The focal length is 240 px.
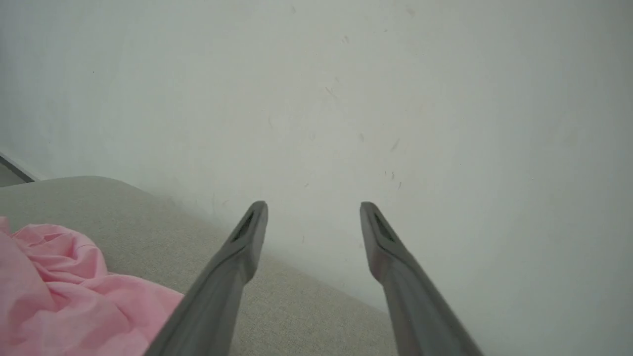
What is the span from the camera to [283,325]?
31.7 cm

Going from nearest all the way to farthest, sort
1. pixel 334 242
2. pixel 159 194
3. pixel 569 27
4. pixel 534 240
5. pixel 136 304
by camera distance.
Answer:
pixel 136 304
pixel 569 27
pixel 534 240
pixel 334 242
pixel 159 194

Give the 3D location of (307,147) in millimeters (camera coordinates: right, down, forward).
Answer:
(-15, -63, 509)

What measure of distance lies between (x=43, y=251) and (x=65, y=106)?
2.856 ft

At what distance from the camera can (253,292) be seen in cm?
35.6

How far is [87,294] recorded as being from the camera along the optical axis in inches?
9.20

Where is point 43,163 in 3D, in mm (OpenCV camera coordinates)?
(-1147, -60, 983)

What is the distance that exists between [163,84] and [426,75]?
24.57 inches

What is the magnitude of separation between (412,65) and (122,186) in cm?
66.1

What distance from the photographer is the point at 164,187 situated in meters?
0.708

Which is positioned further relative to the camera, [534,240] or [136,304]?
[534,240]

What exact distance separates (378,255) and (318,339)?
0.294 meters

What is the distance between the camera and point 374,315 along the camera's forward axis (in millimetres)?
393

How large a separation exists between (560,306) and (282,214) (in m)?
0.544

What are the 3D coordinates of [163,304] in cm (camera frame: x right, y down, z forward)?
(-16.3, 13.7, 26.1)

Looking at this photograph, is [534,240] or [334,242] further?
[334,242]

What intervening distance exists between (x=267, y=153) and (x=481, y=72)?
16.60 inches

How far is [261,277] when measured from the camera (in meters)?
0.395

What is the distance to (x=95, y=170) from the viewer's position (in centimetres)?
83.1

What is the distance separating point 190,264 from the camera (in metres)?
0.370

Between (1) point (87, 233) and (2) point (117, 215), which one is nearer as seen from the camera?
(1) point (87, 233)

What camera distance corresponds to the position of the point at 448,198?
1.404 feet

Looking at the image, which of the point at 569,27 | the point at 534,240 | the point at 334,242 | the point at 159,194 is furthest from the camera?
the point at 159,194
